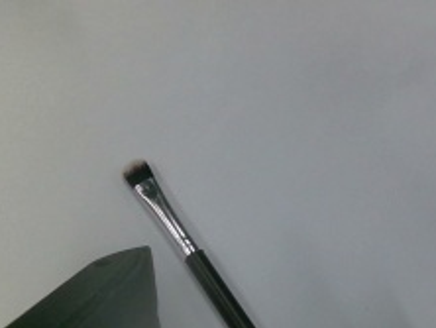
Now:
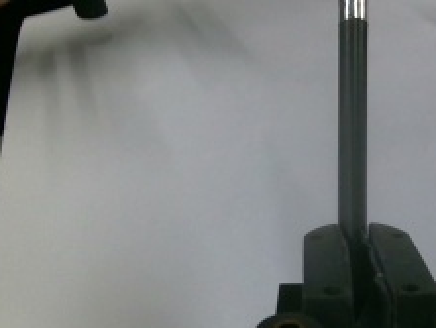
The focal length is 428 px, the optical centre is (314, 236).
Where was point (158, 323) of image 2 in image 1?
[57, 251]
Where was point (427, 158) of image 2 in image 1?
[378, 117]
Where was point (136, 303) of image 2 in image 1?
[36, 225]
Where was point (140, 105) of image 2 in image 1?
out of view
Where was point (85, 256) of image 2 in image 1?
out of view
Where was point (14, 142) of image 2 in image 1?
out of view
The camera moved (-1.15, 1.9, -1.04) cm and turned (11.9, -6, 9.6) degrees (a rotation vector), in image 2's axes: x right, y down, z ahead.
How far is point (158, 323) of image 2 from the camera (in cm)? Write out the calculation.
Same point in image 1: (57, 251)
Lens distortion: small
Corrected for the turn = (57, 251) rotated by (-11.9, 6, -9.6) degrees = (119, 377)
Shift in y = 377 - 323 = 54 px
Pixels from centre = 377 - 236 = 141 px
Depth = (focal length * move down - pixels from centre * move ahead) / shift = (428 * 1.9 - 141 * (-1.04)) / 54 = (813.2 - (-146.64)) / 54 = 959.84 / 54 = 17.8 cm
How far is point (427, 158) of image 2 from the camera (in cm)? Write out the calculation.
Same point in image 1: (378, 117)
Lens distortion: small
Corrected for the turn = (378, 117) rotated by (-11.9, 6, -9.6) degrees = (408, 195)
Shift in y = 195 - 158 = 37 px
Pixels from centre = 195 - 236 = -41 px
Depth = (focal length * move down - pixels from centre * move ahead) / shift = (428 * 1.9 - (-41) * (-1.04)) / 37 = (813.2 - 42.64) / 37 = 770.56 / 37 = 20.8 cm
